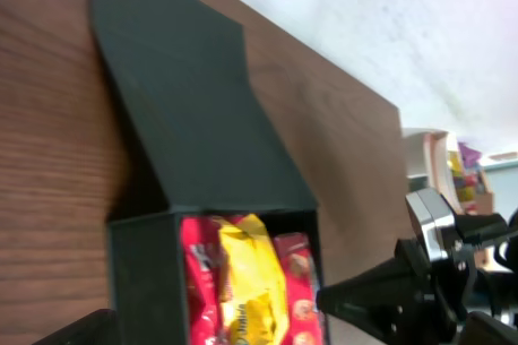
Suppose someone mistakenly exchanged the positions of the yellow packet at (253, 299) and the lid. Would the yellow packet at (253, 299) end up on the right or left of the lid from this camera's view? left
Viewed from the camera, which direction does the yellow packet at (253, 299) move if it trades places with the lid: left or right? left
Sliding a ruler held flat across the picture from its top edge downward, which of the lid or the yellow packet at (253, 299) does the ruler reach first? the lid
